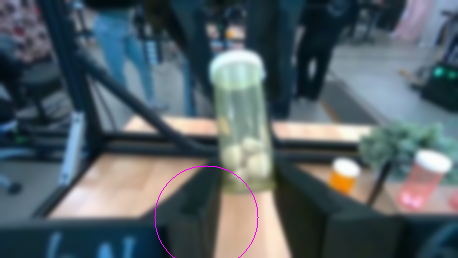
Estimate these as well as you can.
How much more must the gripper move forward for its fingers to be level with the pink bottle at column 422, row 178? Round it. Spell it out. four inches
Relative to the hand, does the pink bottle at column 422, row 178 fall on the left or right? right
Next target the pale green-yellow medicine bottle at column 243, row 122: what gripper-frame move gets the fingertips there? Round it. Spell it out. left zero inches; up one inch; back zero inches
